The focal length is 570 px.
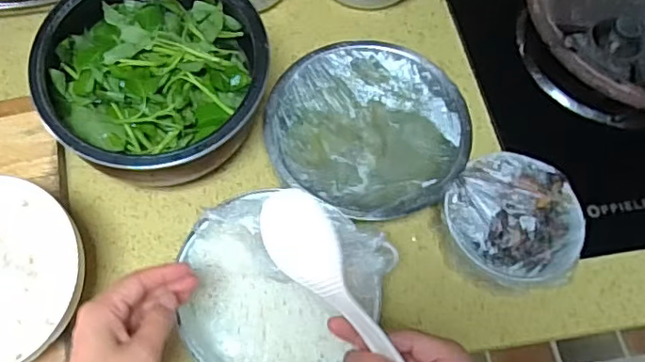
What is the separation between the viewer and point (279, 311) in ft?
1.834

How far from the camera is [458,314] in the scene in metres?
0.607

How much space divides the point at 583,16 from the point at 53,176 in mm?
633

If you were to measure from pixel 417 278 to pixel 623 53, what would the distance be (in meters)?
0.374

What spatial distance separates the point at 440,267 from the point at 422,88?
19.1cm

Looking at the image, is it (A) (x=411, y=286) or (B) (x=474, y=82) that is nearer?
(A) (x=411, y=286)

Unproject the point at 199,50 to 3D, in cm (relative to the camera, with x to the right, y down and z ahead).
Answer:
(-12.9, -13.7, 57.3)

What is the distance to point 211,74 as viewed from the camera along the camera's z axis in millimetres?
552

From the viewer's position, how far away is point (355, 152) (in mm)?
619

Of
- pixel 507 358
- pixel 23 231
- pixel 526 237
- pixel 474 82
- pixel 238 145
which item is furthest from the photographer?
pixel 507 358

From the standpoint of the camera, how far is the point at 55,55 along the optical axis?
1.808ft

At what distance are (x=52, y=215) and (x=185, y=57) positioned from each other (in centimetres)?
20.6

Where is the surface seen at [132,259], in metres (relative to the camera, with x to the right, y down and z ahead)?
(-0.201, 0.084, 0.580)

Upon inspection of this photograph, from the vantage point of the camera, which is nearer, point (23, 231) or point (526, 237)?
point (23, 231)

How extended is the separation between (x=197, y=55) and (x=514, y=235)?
0.351 m

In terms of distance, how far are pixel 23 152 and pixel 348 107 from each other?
361mm

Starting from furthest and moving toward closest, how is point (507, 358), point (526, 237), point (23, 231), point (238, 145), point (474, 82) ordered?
point (507, 358) > point (474, 82) > point (238, 145) > point (526, 237) > point (23, 231)

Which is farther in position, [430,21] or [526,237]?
[430,21]

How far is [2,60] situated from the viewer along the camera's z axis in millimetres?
642

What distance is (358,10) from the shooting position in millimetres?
735

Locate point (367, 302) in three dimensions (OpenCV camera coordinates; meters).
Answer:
(0.037, 0.108, 0.531)

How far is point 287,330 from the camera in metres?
0.557

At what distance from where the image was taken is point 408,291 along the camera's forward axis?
24.09 inches
